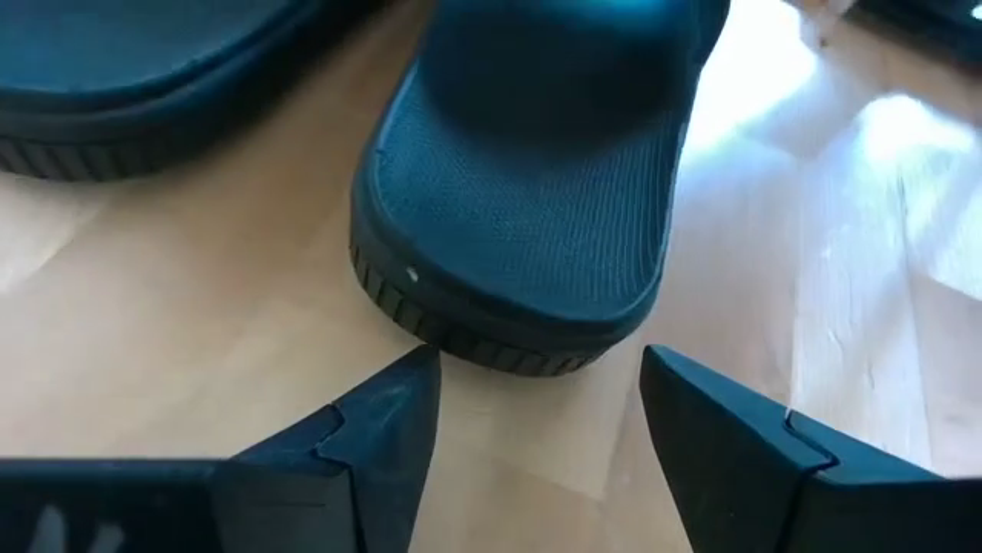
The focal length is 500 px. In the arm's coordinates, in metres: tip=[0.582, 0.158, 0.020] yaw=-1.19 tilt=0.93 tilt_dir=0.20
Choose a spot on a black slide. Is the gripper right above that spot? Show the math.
Black slide: at (522, 215)
Going straight down, the gripper lands at: (541, 368)
Error right in the picture: about -0.006 m
Error up in the picture: about 0.034 m
Picture right, in the arm's axes = (cos(yaw), sin(yaw)) = (cos(-1.19), sin(-1.19)) = (0.372, -0.928)
Picture up, in the arm's axes = (-sin(yaw), cos(yaw)) = (0.928, 0.372)
Move = error right * picture right + error up * picture up = -0.006 * (0.372, -0.928) + 0.034 * (0.928, 0.372) = (0.029, 0.018) m
Goal = tip + move = (0.582, 0.158) + (0.029, 0.018) = (0.611, 0.176) m
Distance to move = sqrt(0.029^2 + 0.018^2) = 0.034 m
Lined up (within 0.02 m)? 0.034 >= 0.02, so no
